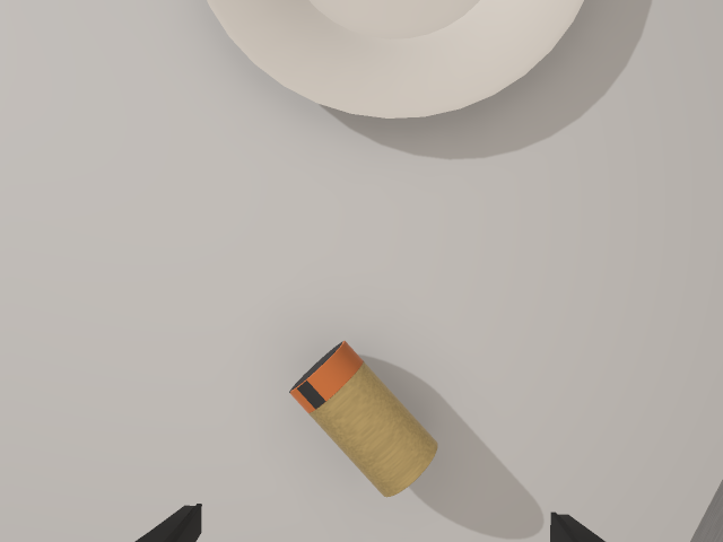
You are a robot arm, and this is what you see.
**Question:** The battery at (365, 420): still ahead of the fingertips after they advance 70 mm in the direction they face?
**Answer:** Yes

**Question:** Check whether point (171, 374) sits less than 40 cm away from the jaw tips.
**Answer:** Yes

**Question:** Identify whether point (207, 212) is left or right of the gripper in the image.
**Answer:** Left

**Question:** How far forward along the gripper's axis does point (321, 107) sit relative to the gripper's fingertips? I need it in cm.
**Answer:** 13.4 cm

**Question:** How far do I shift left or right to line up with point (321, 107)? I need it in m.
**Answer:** 0.023 m to the left

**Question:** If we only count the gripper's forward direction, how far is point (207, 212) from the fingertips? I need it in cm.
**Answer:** 13.1 cm

